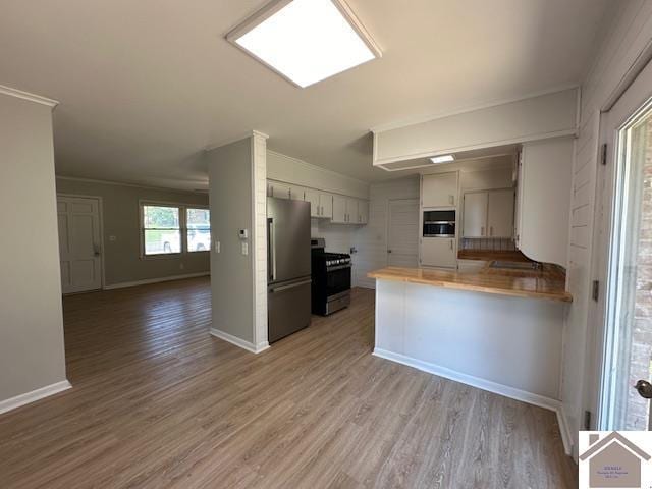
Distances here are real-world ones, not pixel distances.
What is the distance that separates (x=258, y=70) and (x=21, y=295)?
99.3 inches

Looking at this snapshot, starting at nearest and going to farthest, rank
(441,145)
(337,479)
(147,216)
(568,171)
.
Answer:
1. (337,479)
2. (568,171)
3. (441,145)
4. (147,216)

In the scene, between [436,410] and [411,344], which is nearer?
[436,410]

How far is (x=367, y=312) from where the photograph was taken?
4418 mm

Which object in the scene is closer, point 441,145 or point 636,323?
point 636,323

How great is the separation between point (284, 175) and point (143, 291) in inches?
179

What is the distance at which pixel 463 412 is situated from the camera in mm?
2059

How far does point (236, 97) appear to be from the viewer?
2160 mm

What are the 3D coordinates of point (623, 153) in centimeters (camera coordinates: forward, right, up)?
(128, 142, 44)

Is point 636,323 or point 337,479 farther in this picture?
point 337,479

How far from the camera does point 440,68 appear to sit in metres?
1.78

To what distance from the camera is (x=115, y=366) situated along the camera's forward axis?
109 inches

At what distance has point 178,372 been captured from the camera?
8.71 ft

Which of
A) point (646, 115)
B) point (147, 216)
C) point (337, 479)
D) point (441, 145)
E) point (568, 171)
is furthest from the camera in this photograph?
point (147, 216)

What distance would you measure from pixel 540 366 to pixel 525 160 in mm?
1635

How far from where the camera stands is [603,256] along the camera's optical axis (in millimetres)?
1365

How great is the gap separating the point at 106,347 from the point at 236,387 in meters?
1.97

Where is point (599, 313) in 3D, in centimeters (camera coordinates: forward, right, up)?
(138, 141, -35)

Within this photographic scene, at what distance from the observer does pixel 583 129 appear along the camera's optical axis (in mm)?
1781

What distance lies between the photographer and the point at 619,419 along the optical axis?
131cm

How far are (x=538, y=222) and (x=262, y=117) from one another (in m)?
2.53

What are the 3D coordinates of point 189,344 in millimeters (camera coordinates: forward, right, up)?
(3277, -1656, -1222)

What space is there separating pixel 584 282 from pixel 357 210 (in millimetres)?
4261
